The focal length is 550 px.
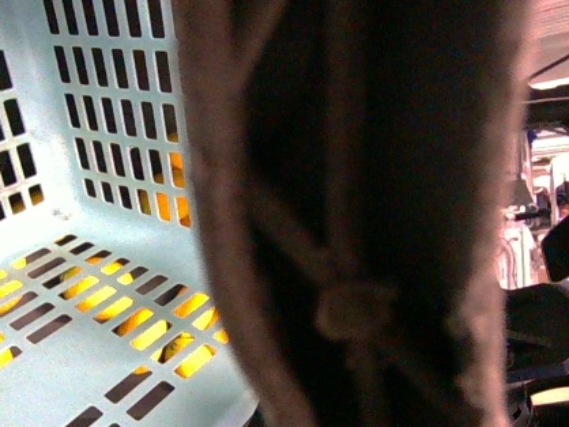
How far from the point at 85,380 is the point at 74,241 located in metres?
0.109

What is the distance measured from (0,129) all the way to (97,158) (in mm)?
55

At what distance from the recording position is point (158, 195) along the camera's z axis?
31.6 centimetres

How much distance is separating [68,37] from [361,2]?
10.61 inches

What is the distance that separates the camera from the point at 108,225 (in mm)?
332

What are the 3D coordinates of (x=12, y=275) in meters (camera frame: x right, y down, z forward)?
(-0.155, 0.035, 0.305)

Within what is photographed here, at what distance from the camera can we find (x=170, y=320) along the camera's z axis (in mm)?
266

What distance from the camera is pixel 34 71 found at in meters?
0.306

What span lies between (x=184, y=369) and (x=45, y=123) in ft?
0.568

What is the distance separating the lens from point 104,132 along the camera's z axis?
0.305m

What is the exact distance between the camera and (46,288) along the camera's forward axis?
0.310 meters

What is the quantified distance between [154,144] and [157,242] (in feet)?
0.196

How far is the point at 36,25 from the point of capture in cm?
29.4

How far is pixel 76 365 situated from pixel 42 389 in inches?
0.70

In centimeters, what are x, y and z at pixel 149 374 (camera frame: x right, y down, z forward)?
(-6.1, 7.2, 23.9)

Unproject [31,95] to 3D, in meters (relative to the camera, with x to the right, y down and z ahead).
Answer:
(-0.144, -0.067, 0.309)

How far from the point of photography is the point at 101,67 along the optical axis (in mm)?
284

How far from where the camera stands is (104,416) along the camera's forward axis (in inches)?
8.72
